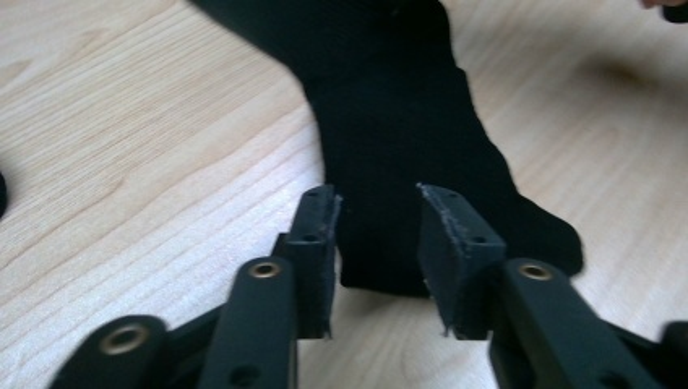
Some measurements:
[request] Straight-line distance, the point at x=438, y=234 to the point at x=333, y=67?
(A) 1.0 inches (B) 2.2 inches (C) 4.8 inches (D) 10.5 inches
[reply] C
[request] depth check: the point at x=333, y=18 vs the point at x=111, y=307, which is farther
(A) the point at x=111, y=307 (B) the point at x=333, y=18
[reply] B
[request] How much further away from here is the point at x=333, y=67 than the point at x=412, y=359?
(A) 2.4 inches (B) 1.4 inches (C) 4.3 inches (D) 7.5 inches
[reply] A
[request] Distance, the point at x=333, y=18 to the point at x=51, y=266?
(A) 13.1 inches (B) 6.8 inches (C) 3.5 inches
[reply] B
[request] what depth is the point at x=401, y=34 at
(A) 7.6 inches (B) 3.5 inches (C) 1.6 inches
[reply] A
[request] Depth of the point at x=51, y=266 from the viewer?
(A) 5.0 inches (B) 3.5 inches (C) 7.1 inches
[reply] A
[request] Give the 3D distance separating the point at x=412, y=359 and the point at x=111, y=307.
(A) 8.5 inches (B) 4.1 inches (C) 37.0 inches (D) 17.8 inches
[reply] B
